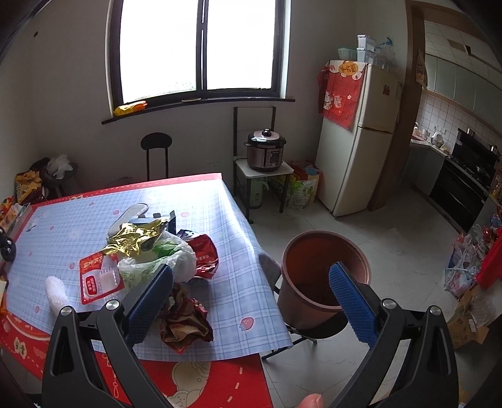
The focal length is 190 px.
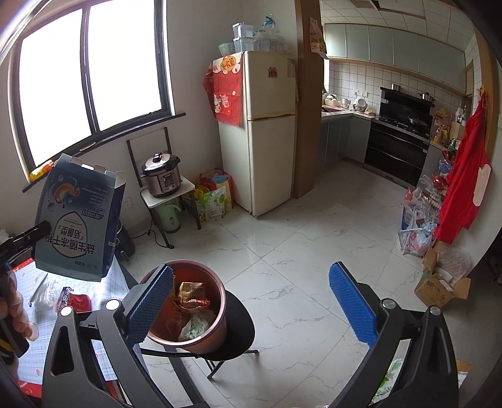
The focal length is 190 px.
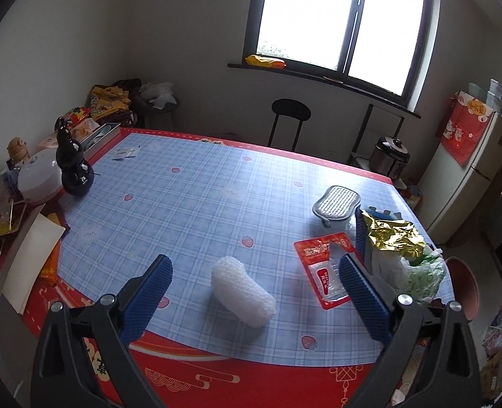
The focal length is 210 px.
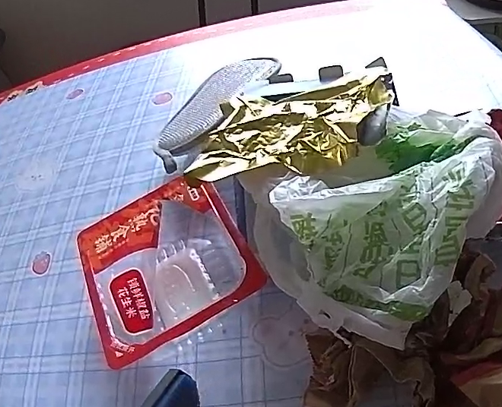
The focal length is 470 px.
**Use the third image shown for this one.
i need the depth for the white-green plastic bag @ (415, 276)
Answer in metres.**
0.26 m.

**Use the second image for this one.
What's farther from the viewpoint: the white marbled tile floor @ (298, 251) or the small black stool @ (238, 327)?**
The white marbled tile floor.

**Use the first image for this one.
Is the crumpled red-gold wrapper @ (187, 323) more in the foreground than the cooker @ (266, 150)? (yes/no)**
Yes.

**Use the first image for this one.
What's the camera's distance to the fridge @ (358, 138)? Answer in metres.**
1.21 m.

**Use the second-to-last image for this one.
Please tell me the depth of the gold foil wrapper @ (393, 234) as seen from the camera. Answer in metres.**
0.35 m.

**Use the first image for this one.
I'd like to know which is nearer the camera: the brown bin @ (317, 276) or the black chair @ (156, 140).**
The brown bin.

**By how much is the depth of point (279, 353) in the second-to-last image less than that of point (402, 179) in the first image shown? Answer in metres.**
1.87 m.

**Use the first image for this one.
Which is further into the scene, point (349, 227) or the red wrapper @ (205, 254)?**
Point (349, 227).

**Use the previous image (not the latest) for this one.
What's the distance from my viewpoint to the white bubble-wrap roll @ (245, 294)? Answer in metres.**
0.28 m.

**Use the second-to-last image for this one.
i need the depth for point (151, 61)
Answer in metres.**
1.07 m.

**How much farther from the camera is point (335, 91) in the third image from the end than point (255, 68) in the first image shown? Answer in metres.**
1.39 m.

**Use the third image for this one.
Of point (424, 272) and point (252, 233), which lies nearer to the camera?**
Point (424, 272).

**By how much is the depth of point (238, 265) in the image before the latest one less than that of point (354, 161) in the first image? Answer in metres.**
1.00 m.

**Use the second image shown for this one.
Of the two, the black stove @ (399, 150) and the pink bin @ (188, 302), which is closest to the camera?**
The pink bin.

